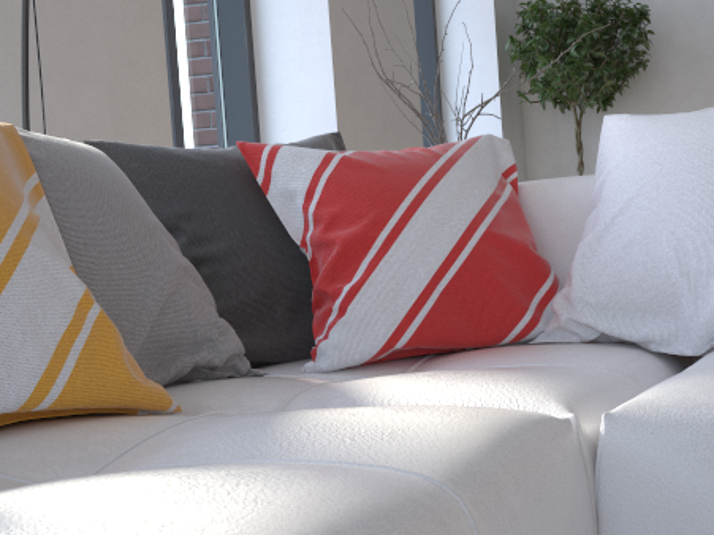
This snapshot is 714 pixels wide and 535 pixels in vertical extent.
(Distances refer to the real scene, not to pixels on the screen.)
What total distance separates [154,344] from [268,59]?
153 inches

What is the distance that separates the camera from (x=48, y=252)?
5.49 ft

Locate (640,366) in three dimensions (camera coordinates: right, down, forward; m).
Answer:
(0.43, 0.15, 2.09)

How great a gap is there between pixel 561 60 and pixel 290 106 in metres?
2.57

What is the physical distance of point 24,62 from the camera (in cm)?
292

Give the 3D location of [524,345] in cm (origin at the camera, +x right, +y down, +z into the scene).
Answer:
(28, 13, 229)

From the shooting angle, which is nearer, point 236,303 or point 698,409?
point 698,409

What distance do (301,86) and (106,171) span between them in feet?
12.0

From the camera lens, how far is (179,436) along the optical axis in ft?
4.81

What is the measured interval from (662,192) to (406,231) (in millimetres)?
418

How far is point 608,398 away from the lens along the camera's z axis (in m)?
1.80

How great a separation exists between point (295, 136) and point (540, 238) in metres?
3.26

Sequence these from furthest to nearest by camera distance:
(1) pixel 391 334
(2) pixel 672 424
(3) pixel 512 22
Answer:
(3) pixel 512 22 → (1) pixel 391 334 → (2) pixel 672 424

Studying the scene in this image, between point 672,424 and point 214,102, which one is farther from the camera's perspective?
point 214,102

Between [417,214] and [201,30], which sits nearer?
[417,214]

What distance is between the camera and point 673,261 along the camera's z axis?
2.16 meters

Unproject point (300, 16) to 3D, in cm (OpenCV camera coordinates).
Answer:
(-22, -100, 569)

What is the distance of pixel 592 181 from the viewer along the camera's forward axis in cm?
255

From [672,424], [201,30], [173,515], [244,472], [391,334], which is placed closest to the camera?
[173,515]

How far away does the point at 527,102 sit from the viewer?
8.16 meters

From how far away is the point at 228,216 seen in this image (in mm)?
2405

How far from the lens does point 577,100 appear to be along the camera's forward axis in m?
7.47

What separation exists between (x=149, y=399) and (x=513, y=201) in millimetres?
990
